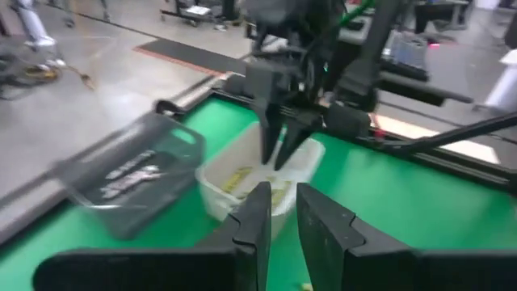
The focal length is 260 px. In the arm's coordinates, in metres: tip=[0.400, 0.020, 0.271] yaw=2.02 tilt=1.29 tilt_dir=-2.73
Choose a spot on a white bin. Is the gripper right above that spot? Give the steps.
White bin: pixel (239, 156)
Where the gripper would land: below the image
Offset right in the image: about -0.021 m
Offset up in the image: about 0.301 m
Image right, in the arm's axes = (cos(yaw), sin(yaw)) = (cos(2.02), sin(2.02)) = (-0.434, 0.901)
Image up, in the arm's axes = (-sin(yaw), cos(yaw)) = (-0.901, -0.434)
Move = offset right * image right + offset up * image up = -0.021 * (-0.434, 0.901) + 0.301 * (-0.901, -0.434) = (-0.262, -0.150) m
New position = tip + move = (0.400, 0.020) + (-0.262, -0.150) = (0.138, -0.130) m
Distance to move = sqrt((-0.262)^2 + (-0.150)^2) = 0.302 m
Lined up (within 0.02 m)? 0.302 >= 0.02, so no
